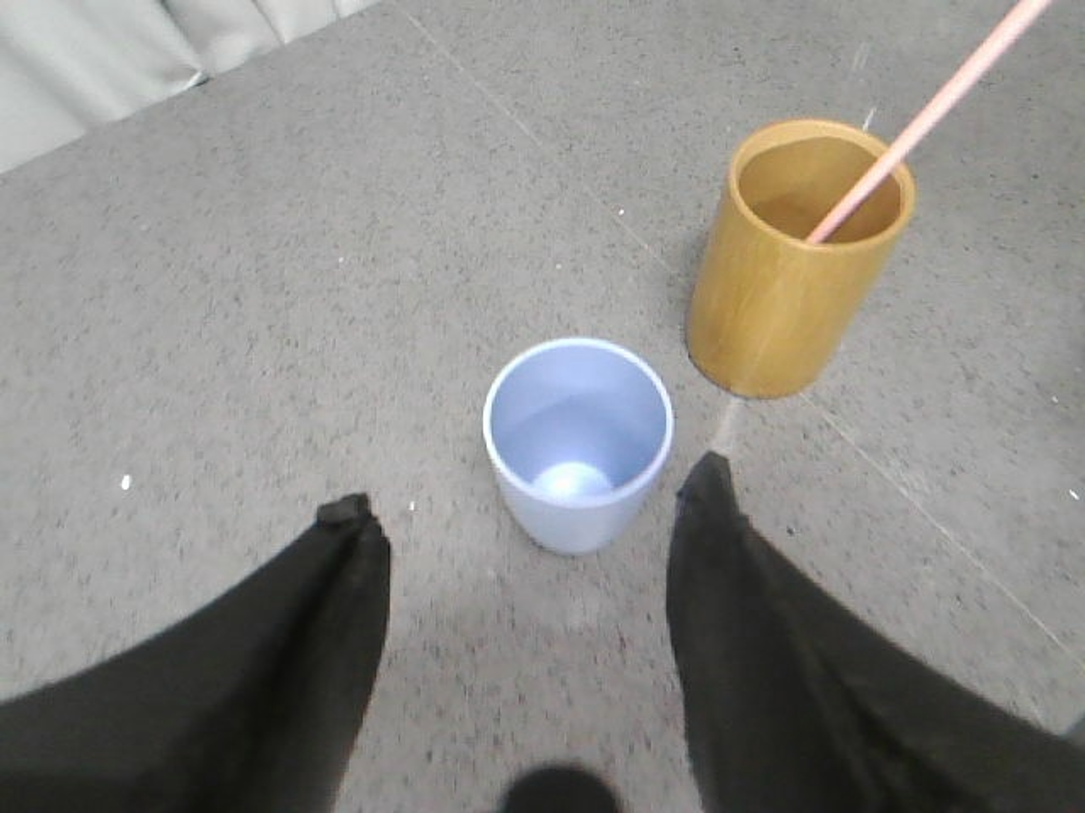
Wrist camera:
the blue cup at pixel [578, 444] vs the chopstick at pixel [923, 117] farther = blue cup
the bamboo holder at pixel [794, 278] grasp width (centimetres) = 8
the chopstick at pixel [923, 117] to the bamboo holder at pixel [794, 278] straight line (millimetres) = 80
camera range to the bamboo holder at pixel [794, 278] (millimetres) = 366
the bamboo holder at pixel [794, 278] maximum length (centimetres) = 15
